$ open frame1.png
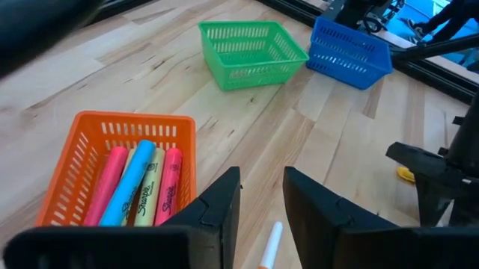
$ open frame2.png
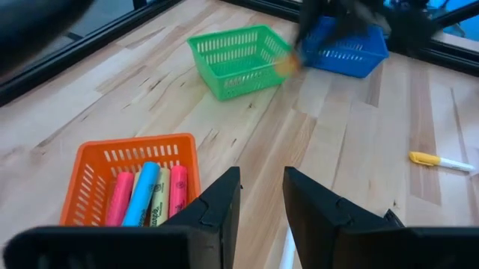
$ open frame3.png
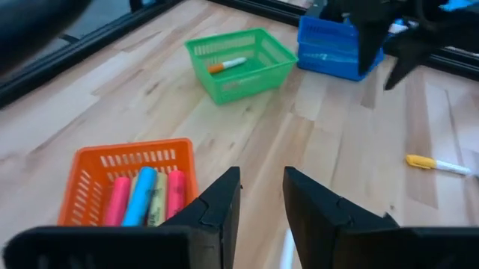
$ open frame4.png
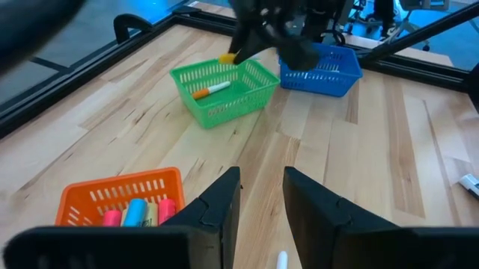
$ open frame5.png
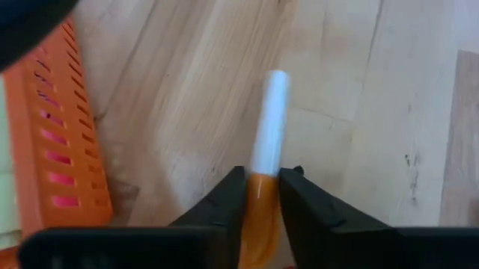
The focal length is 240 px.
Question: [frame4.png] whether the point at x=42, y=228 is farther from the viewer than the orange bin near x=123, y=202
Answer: no

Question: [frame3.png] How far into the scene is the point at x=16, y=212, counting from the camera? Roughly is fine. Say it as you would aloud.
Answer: twenty-five centimetres

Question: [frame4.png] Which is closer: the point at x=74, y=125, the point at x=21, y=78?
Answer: the point at x=74, y=125

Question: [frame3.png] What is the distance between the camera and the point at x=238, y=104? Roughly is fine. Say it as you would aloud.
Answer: thirty-eight centimetres

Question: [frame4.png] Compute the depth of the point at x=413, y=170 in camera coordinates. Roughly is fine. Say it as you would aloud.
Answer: thirty-six centimetres

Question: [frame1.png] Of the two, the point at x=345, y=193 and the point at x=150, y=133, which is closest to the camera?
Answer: the point at x=150, y=133

